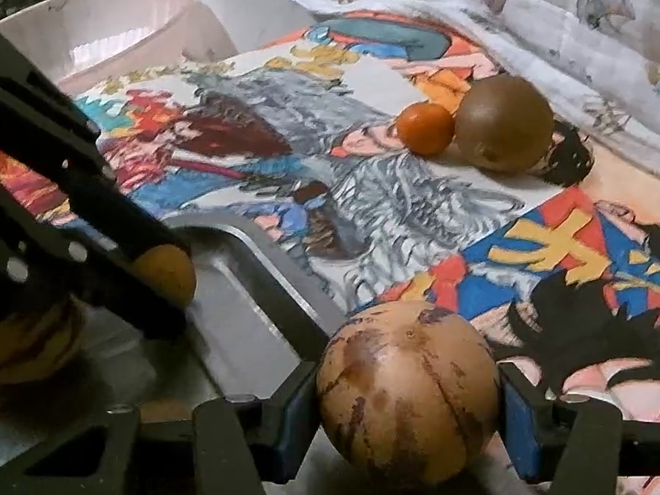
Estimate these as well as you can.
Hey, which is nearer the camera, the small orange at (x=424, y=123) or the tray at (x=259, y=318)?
tray

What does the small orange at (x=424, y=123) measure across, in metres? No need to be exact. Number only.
0.03

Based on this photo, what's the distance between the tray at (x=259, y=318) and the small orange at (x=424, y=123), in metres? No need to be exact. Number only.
0.16

